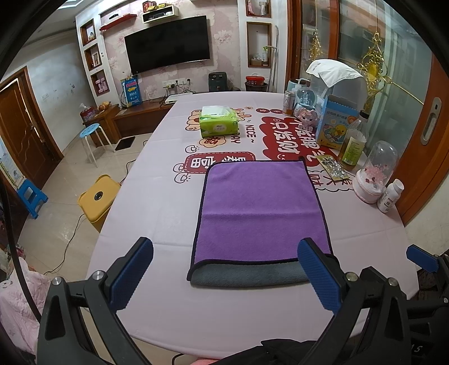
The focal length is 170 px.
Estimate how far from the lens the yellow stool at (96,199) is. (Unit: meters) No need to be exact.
0.84 m
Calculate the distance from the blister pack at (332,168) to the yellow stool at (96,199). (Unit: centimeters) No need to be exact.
118 cm
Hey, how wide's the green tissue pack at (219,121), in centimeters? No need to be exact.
14 cm
